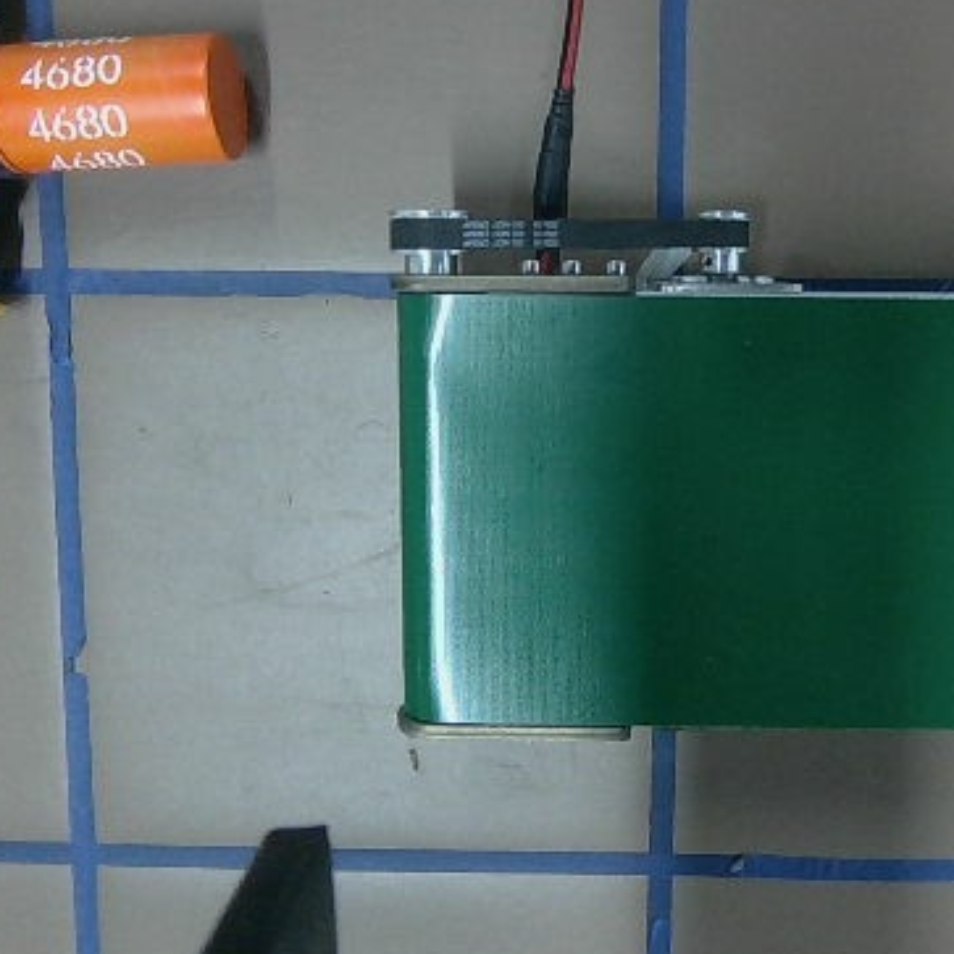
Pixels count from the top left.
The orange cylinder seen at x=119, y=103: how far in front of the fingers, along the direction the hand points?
about 279 mm

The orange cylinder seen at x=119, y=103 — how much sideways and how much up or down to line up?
182 mm left and 133 mm up

